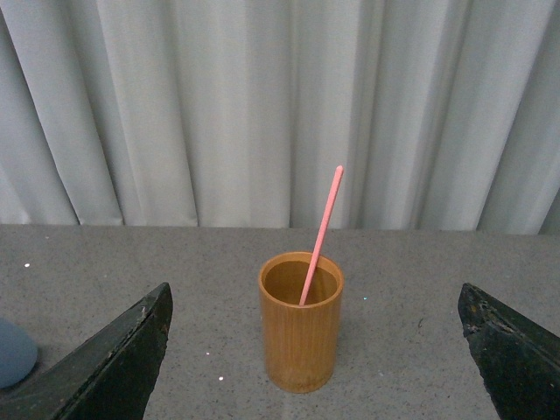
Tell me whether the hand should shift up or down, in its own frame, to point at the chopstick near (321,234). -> Down.
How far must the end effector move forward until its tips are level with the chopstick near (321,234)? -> 22.2 cm.
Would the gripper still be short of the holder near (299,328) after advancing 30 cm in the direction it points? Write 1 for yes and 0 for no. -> 0
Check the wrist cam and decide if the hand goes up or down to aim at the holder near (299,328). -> Down.
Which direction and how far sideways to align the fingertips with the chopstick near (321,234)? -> Right by 3.3 cm.
